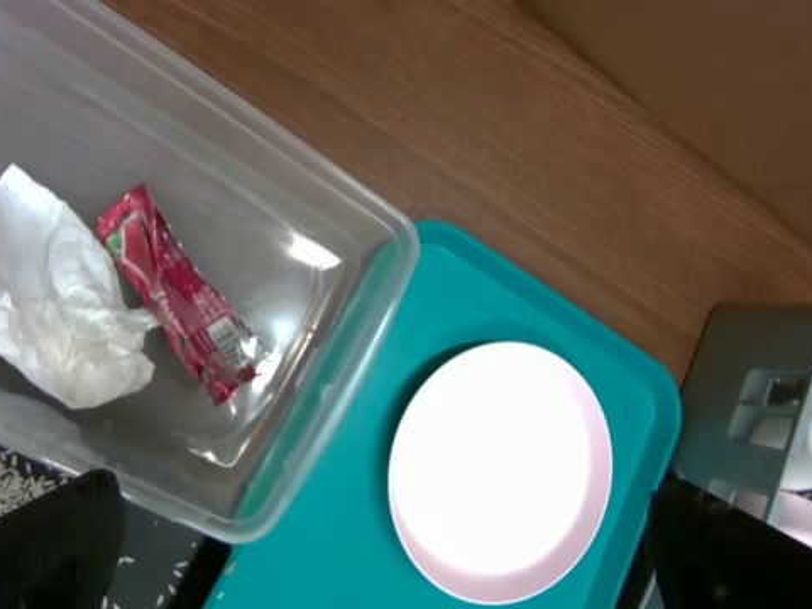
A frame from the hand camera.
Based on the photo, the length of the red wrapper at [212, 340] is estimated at 0.129 m.
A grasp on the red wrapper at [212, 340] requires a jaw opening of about 0.034 m.
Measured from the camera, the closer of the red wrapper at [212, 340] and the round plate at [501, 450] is the red wrapper.
